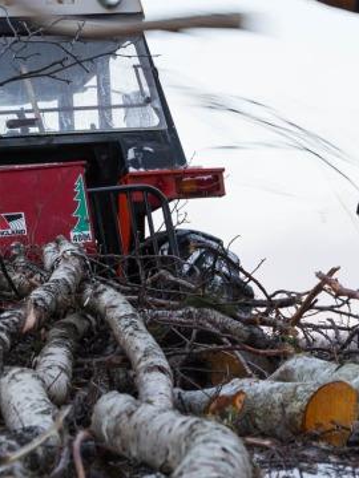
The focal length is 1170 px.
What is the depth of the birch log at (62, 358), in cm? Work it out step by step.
Endpoints: (81, 312), (51, 400)
Actual size ≈ 36.2 cm
Apparent size = sqrt((81 - 51)^2 + (400 - 312)^2) = 93 px
Distance from the camera = focal length * actual size / apparent size = 1170 * 36.2 / 93 = 455.4 cm
